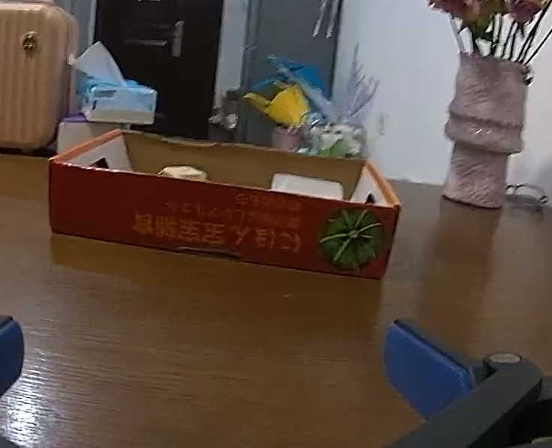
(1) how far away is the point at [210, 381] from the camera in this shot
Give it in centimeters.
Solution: 32 centimeters
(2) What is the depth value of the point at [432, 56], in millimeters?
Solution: 1730 millimeters
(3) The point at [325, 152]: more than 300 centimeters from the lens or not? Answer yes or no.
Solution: no
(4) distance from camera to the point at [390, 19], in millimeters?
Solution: 2201 millimeters
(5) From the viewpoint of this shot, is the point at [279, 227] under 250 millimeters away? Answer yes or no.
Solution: no
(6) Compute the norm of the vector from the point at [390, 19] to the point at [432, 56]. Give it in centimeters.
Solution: 56 centimeters
